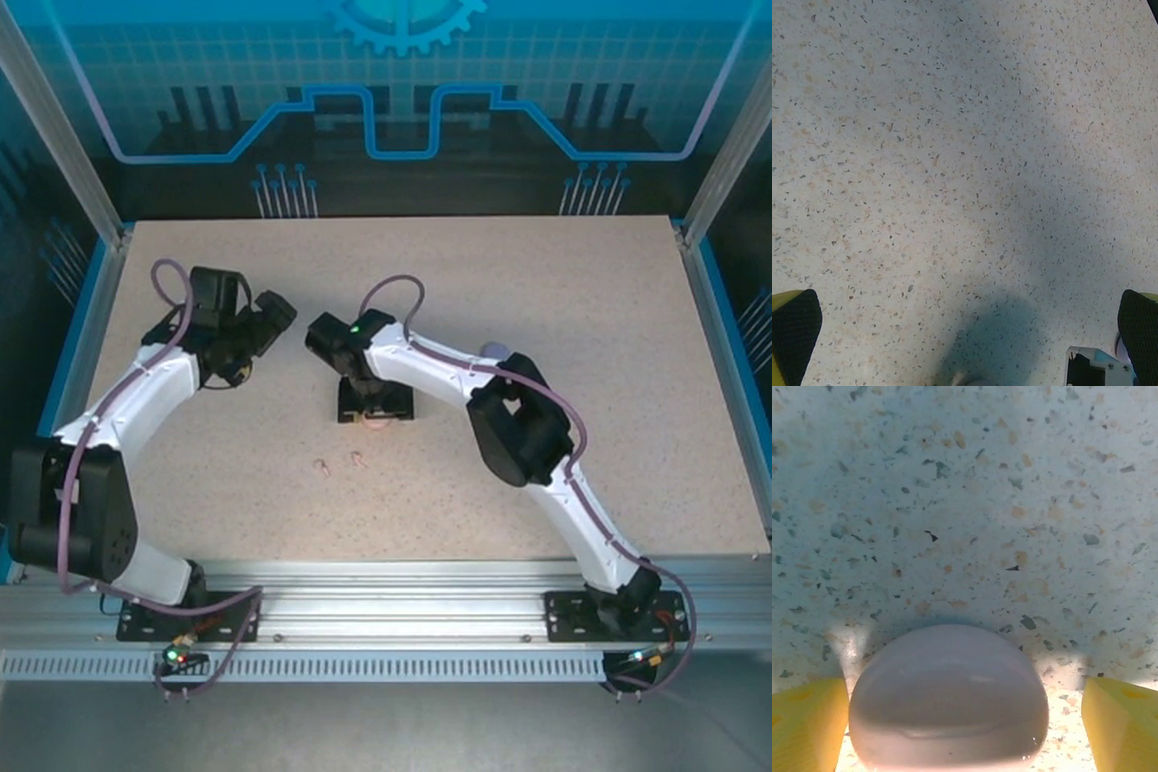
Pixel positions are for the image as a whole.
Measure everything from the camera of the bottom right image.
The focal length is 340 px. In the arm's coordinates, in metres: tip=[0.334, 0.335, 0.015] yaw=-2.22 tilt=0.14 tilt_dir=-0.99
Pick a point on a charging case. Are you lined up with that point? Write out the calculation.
Charging case: pixel (947, 699)
Where the gripper would land: (964, 694)
Gap right in the image ≈ -0.005 m
Gap up in the image ≈ 0.013 m
Image right, in the arm's axes = (cos(yaw), sin(yaw)) = (cos(-2.22), sin(-2.22)) = (-0.605, -0.797)
Image up, in the arm's axes = (-sin(yaw), cos(yaw)) = (0.797, -0.605)
Move = gap right * image right + gap up * image up = -0.005 * (-0.605, -0.797) + 0.013 * (0.797, -0.605) = (0.013, -0.004) m
Target = tip + move = (0.334, 0.335) + (0.013, -0.004) = (0.347, 0.331) m
Length of the move = sqrt(0.013^2 + (-0.004)^2) = 0.014 m
Lined up (within 0.02 m)? 0.014 < 0.02, so yes
